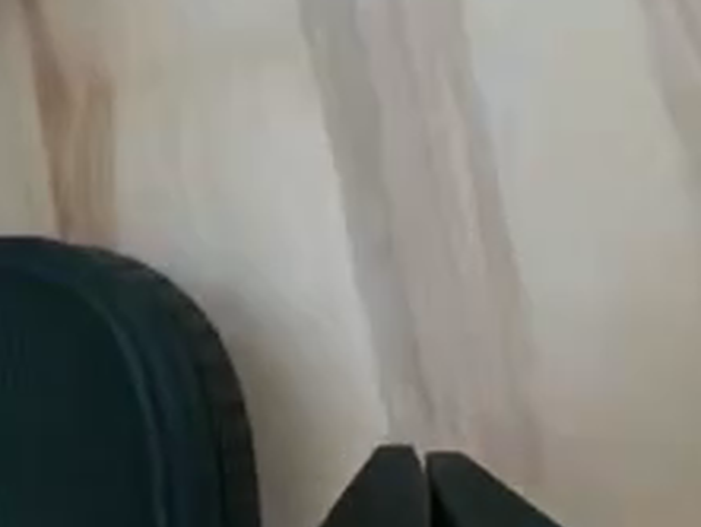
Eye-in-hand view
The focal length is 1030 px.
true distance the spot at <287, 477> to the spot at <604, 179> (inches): 2.6
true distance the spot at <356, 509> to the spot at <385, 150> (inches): 3.2
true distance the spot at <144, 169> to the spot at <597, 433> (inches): 3.3
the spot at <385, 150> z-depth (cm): 15.9
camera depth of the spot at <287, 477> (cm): 15.6
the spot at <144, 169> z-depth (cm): 17.2
